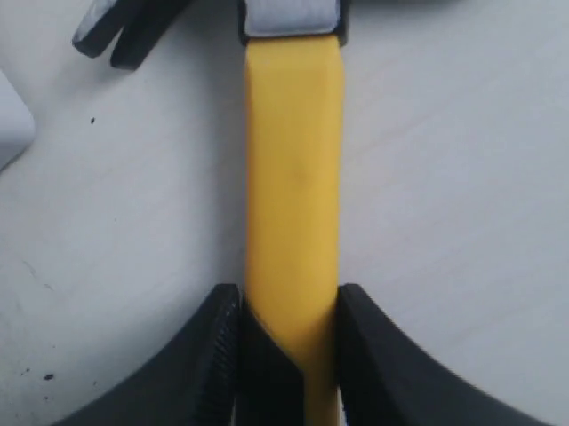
how far away is the spot at (363, 356) from the spot at (560, 266)
I need it in millimeters. Number only.

66

If you stretched a string from the spot at (387, 126) straight to the spot at (548, 193), how long would it be? I need it in millimeters. Number only.

44

Please tell me the depth of the spot at (548, 193) as seen from the camera. I need it in millimeters. Number only.

113

